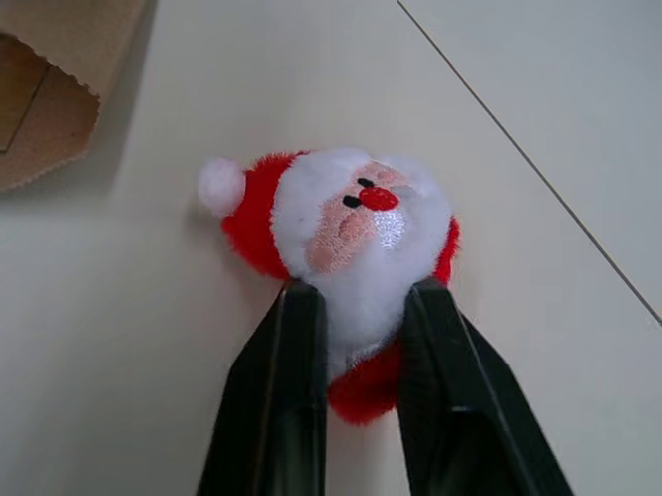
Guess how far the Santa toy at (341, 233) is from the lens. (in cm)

8.6 cm or so.

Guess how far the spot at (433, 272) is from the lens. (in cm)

9.4 cm or so.

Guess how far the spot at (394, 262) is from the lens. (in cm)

8.2 cm or so.

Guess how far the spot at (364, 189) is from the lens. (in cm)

9.4 cm or so.

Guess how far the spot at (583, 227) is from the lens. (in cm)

16.8 cm or so.

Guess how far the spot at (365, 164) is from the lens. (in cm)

10.4 cm or so.

